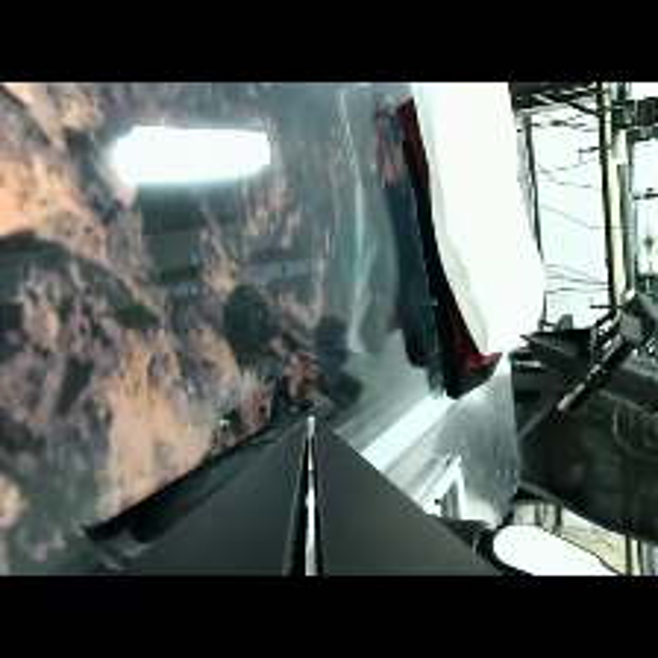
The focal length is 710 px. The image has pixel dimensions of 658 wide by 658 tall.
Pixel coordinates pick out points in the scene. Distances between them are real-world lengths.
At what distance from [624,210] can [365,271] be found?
1.93 meters

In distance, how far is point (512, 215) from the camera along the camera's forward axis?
90.1 cm

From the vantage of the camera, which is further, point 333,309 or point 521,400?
point 521,400

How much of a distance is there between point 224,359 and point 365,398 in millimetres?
243

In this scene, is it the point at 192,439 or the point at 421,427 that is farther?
the point at 421,427

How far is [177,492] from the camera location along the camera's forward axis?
1.646 ft

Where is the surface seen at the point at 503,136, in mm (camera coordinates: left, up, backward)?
(-255, 266, -916)

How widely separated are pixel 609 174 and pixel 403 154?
1.79 m

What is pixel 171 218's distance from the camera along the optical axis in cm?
50.6

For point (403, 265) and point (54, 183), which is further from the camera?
point (403, 265)

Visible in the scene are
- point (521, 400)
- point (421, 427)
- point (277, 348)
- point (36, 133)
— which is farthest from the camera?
point (521, 400)

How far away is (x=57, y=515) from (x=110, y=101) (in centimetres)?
38.1

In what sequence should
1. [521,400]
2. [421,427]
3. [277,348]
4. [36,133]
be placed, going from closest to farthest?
[36,133], [277,348], [421,427], [521,400]

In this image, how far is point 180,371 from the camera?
51.1cm

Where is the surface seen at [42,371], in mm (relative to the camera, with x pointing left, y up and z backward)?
(154, -18, -410)

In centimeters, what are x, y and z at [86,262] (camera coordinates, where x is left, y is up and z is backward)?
(13.7, 4.9, -43.9)

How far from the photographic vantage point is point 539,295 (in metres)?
0.95

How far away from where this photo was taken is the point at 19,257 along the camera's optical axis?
1.304 ft

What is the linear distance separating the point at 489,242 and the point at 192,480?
514mm

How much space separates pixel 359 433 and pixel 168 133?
1.229 ft

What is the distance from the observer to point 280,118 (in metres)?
0.63

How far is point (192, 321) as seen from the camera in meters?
0.52

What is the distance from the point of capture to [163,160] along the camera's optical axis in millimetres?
499
